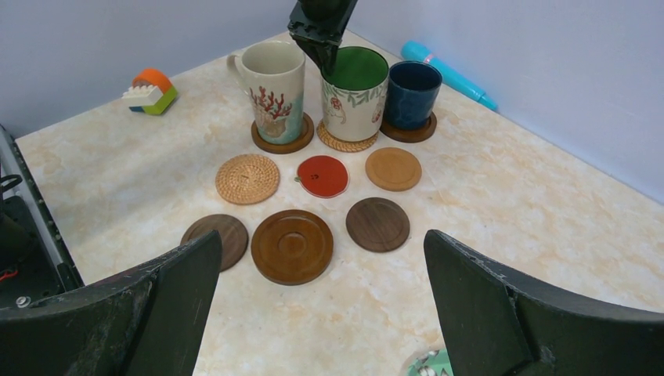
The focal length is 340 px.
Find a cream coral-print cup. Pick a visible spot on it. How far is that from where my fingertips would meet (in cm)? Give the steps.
Where the fingertips would meet: at (323, 237), depth ≈ 14.9 cm
Cream coral-print cup: at (274, 82), depth ≈ 46.4 cm
Ahead = object depth - fingertip depth = 46.4 - 14.9 = 31.5 cm
Right of the fingertips ≈ -7.5 cm
Down from the fingertips ≈ -16.8 cm
Distance = √(ahead² + right² + down²) = √(31.5² + (-7.5)² + (-16.8)²) = 36.5 cm
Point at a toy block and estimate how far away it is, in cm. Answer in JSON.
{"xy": [150, 90], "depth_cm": 59.2}
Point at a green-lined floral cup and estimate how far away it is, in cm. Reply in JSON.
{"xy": [355, 94], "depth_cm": 48.7}
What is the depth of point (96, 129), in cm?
59.3
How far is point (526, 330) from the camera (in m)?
0.074
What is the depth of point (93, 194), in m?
0.506
